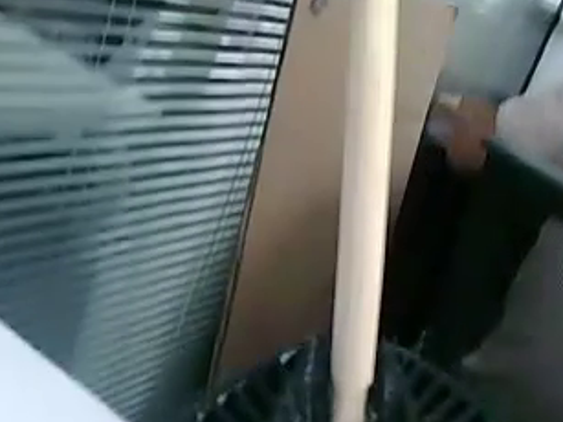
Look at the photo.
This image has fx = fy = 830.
- Looking at this photo, is the point at (x=118, y=309) or the point at (x=358, y=213) farther from where the picture was taken?
= point at (x=118, y=309)
- Depth reading at the point at (x=160, y=116) in centimetres?
= 101.9
- What's the camera depth reading for the point at (x=433, y=399) in centimetres?
= 10.7
- Give the depth of the point at (x=160, y=26) relative to the camera. Measure in centimetres.
= 96.4
- quick q: the point at (x=68, y=125) under 40 centimetres from the cam?
= No
- Please estimate how far the point at (x=160, y=26) lies from the point at (x=173, y=329). Measure in centimetres.
= 45.3
- Could you estimate how far the point at (x=173, y=329) is from the camera in centimetres?
= 121.1
